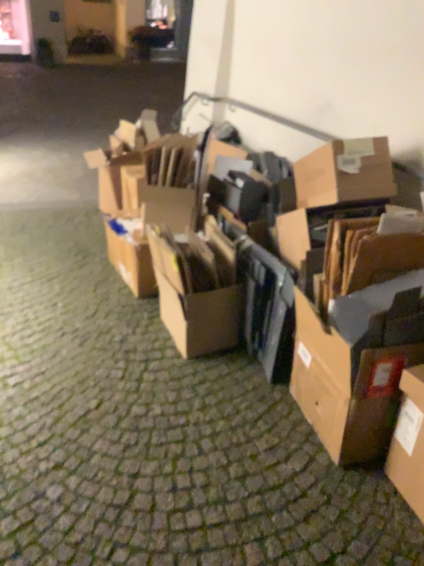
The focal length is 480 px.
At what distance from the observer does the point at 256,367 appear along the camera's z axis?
7.10 feet

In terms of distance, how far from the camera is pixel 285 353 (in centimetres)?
219

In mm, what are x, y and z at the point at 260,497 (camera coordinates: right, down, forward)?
(161, 716, 1543)

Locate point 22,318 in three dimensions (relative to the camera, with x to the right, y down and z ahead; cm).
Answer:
(-97, 21, 243)

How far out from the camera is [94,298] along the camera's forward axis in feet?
8.69

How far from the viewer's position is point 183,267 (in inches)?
79.0

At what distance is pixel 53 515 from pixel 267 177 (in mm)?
1742

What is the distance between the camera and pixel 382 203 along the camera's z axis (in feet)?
6.41

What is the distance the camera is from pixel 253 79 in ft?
10.7

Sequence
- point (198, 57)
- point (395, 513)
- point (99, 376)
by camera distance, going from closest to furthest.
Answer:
point (395, 513) → point (99, 376) → point (198, 57)

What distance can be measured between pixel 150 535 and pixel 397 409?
874 millimetres

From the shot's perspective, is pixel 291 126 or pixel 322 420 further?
pixel 291 126

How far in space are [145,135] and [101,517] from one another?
9.17ft

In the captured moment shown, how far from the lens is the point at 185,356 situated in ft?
7.12

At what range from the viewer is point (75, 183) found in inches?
189

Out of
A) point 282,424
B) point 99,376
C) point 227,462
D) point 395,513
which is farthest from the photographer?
point 99,376

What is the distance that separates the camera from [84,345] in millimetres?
2260

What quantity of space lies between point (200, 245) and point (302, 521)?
1.14 meters

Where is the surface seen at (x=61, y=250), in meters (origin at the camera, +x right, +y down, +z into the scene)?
(-1.01, -0.18, 3.23)

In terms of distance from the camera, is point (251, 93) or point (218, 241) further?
point (251, 93)

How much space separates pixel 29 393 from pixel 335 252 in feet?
4.34

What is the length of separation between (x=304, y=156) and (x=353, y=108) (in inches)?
19.0

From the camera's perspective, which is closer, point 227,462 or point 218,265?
point 227,462
